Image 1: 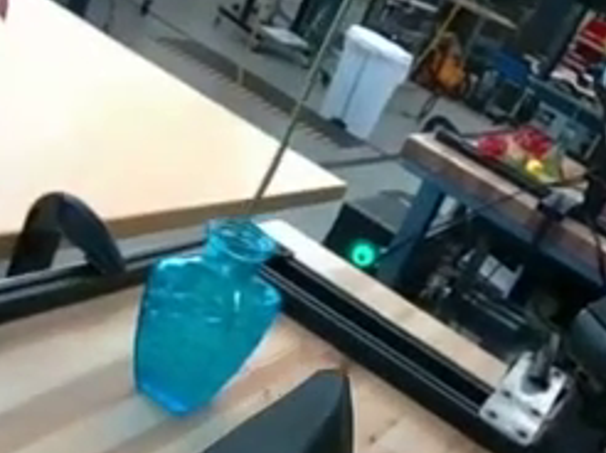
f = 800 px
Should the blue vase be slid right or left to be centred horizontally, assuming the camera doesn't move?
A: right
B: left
A
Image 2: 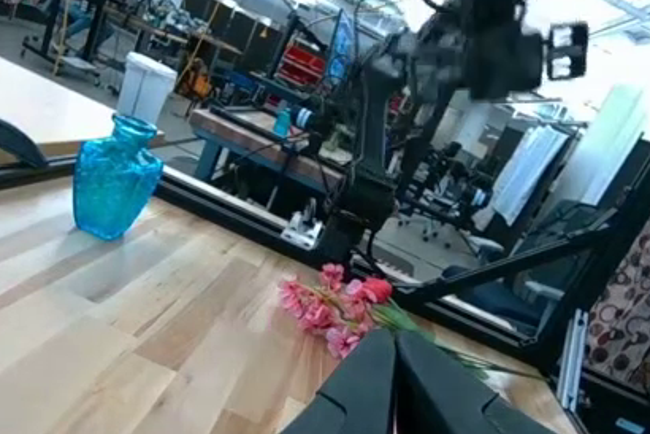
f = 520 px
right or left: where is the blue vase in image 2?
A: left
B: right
A
